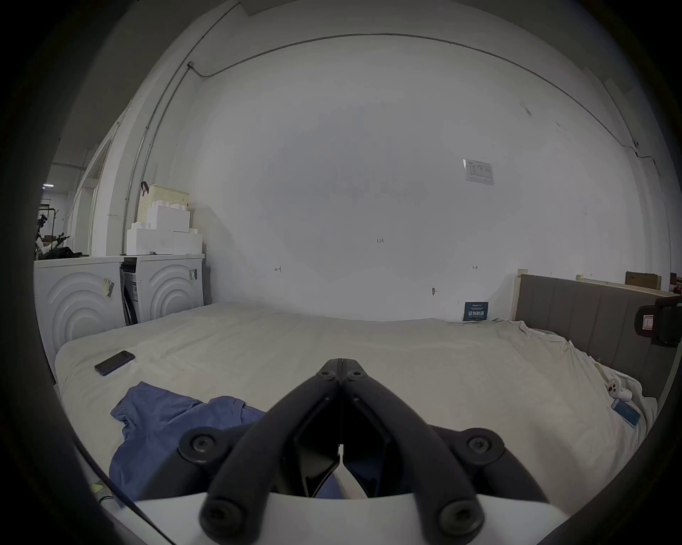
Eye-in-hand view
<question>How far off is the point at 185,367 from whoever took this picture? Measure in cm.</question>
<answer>Approx. 44.2 centimeters.</answer>
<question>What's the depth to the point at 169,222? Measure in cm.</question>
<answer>Approx. 95.6 centimeters.</answer>
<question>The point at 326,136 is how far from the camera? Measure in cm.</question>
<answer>Approx. 116.0 centimeters.</answer>
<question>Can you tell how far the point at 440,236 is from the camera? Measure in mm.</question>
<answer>Approx. 1095 millimeters.</answer>
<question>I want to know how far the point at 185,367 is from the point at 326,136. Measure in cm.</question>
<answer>Approx. 145.3 centimeters.</answer>
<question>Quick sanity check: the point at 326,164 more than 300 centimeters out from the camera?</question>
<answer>No.</answer>
